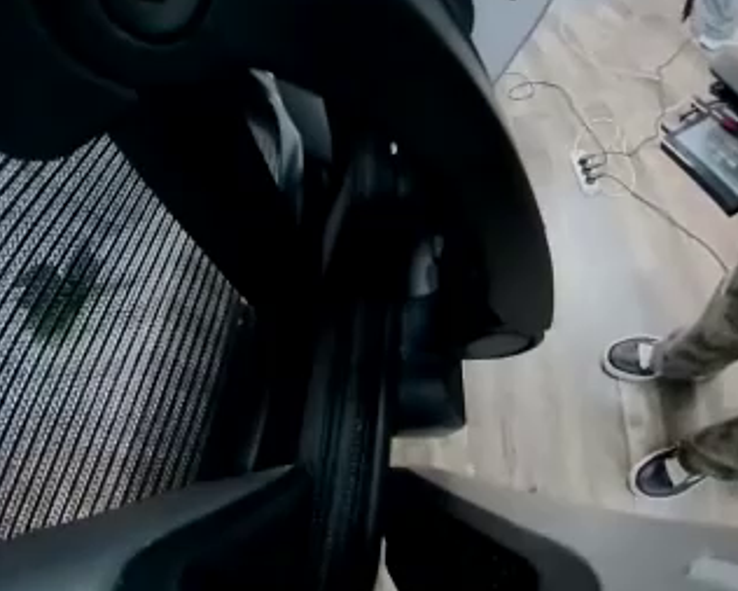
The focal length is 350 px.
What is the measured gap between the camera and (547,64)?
1323mm

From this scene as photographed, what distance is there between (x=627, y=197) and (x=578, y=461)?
78.4 cm

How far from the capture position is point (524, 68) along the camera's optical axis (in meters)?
1.361

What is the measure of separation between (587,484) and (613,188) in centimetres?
86.3

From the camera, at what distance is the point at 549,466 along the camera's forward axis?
0.744m

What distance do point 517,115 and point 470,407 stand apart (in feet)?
3.657

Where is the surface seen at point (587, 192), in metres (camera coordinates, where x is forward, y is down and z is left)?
(1.002, -0.325, -0.691)

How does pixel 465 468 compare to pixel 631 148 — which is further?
pixel 631 148

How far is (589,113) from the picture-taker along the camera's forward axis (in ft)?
3.681

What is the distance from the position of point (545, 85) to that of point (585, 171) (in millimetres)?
524

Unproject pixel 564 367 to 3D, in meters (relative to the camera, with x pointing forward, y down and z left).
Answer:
(0.830, 0.183, -0.497)

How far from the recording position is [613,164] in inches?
39.46

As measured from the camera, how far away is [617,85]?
112.6 centimetres

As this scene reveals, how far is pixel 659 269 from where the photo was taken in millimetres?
819

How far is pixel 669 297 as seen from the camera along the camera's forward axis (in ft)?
2.563

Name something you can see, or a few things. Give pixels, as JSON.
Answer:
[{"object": "backrest", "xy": [344, 407]}]

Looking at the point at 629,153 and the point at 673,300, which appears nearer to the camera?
the point at 673,300
